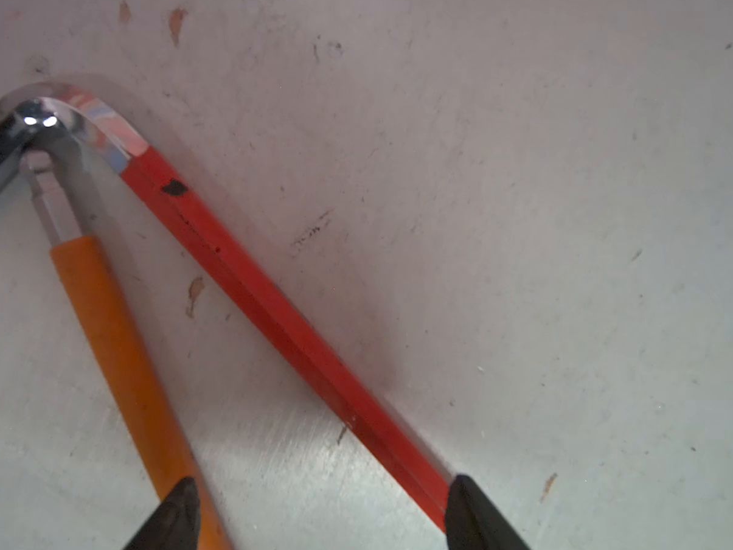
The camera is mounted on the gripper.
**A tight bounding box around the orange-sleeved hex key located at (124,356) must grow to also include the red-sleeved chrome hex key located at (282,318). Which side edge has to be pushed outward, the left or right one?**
right

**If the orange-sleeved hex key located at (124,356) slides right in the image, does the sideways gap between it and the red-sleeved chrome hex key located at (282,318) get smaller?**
yes

